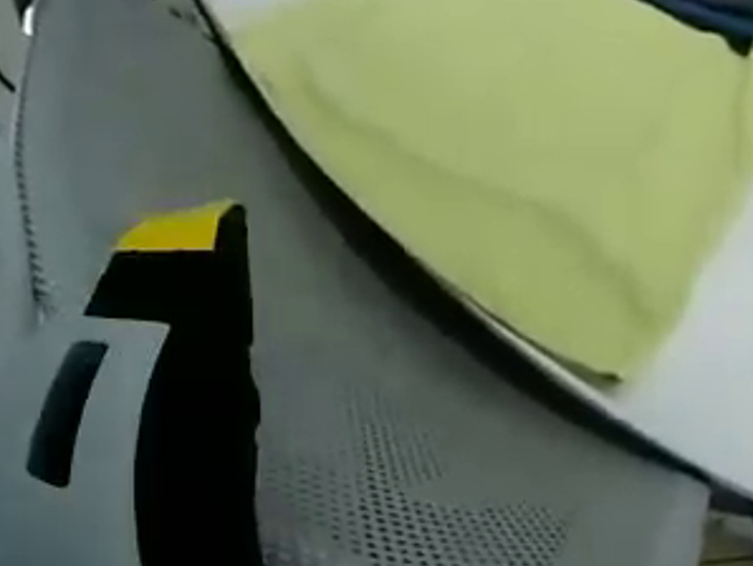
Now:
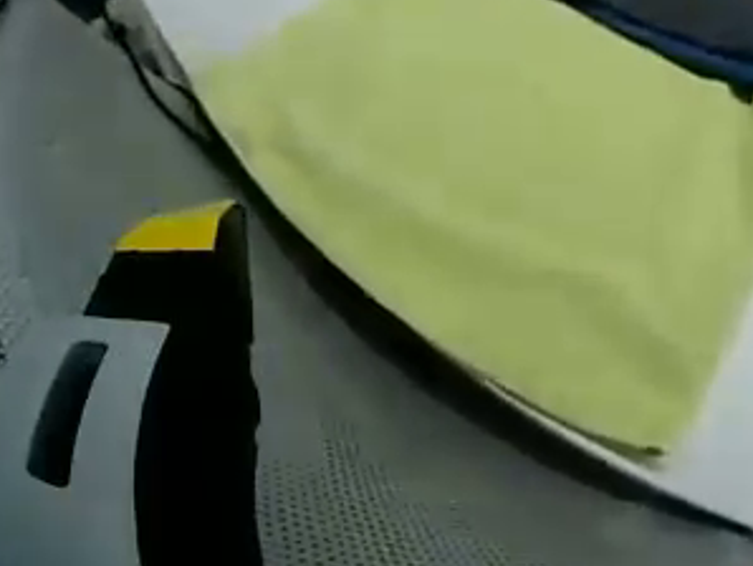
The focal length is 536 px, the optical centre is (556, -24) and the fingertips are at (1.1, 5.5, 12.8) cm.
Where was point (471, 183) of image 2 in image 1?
[470, 123]
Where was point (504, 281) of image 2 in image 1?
[490, 211]
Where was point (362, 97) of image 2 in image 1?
[379, 50]
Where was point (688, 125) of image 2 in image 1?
[681, 75]
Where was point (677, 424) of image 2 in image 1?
[639, 354]
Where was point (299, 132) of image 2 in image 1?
[320, 80]
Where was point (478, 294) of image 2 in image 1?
[465, 221]
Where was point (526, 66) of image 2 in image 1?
[533, 20]
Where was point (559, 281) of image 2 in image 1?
[542, 215]
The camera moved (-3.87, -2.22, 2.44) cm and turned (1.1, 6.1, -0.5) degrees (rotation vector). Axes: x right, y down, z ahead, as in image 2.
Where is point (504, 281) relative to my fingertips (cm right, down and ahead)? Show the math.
Same point in image 1: (490, 211)
Lens distortion: noticeable, but triangulation still works here
Without the rotation = (490, 211) rotated by (-1.1, -6.1, 0.5) degrees = (428, 227)
Disparity in x = 428 - 504 = -76 px
Pixels from centre = 428 - 556 = -128 px
Depth = (focal length * move right - pixels from centre * move ahead) / disparity = (536 * (-3.87) - (-128) * 2.44) / (-76) = (-2074.32 - (-312.32)) / (-76) = -1762 / (-76) = 23.2 cm
Right of the camera ≈ -2.6 cm
Down from the camera ≈ 15.1 cm
Offset = (right, down, depth) - fingertips = (-2.6, 15.1, 23.2) - (1.1, 5.5, 12.8) = (-3.7, 9.6, 10.4) cm
Between the fingers? no
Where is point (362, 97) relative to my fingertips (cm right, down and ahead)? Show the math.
Same point in image 1: (379, 50)
Lens distortion: too large to triangulate
Estimated depth ≈ 33.0 cm
Right of the camera ≈ -12.7 cm
Down from the camera ≈ 8.0 cm
Offset = (right, down, depth) - fingertips = (-12.7, 8.0, 33.0) - (1.1, 5.5, 12.8) = (-13.8, 2.5, 20.2) cm
Between the fingers? no
